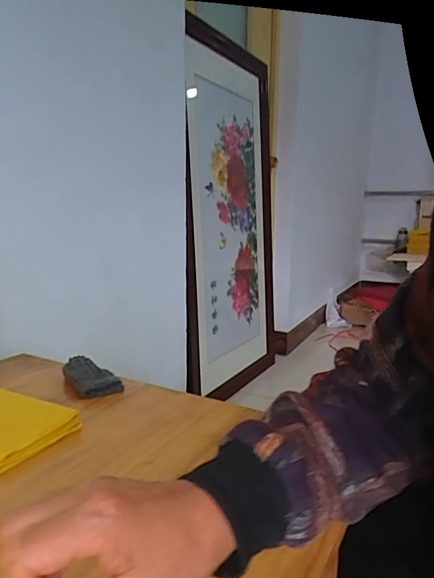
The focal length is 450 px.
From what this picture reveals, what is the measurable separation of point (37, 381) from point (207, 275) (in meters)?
0.957

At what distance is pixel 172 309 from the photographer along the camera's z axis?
4.788ft

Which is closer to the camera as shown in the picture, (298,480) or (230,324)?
(298,480)

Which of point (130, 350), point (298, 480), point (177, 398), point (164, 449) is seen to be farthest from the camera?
point (130, 350)

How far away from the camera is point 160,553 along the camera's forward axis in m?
0.227

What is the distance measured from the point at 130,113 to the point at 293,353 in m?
1.557

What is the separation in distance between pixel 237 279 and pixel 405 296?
1494mm

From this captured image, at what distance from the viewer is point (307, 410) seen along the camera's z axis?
328mm

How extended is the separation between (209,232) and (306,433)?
1380 millimetres

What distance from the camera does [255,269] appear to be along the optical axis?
1966 mm

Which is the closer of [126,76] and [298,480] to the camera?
[298,480]

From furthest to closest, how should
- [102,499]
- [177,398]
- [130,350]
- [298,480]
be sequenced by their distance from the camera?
[130,350] → [177,398] → [298,480] → [102,499]

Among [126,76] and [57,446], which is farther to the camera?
[126,76]

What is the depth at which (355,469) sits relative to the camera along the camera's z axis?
0.318 meters

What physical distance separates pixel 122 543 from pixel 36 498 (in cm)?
27.1

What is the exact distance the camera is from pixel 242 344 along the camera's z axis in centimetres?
186.8

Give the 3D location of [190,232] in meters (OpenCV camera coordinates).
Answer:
(-0.088, -0.188, 1.483)

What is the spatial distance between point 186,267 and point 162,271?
128 mm

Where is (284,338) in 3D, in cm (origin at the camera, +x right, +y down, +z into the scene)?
(33.3, 24.5, 220.8)

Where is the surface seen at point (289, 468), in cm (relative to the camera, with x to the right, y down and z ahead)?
(4.4, 11.1, 27.6)

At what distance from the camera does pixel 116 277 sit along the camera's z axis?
1.236m

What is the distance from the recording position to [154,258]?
1.343 metres

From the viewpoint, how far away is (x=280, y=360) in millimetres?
2122
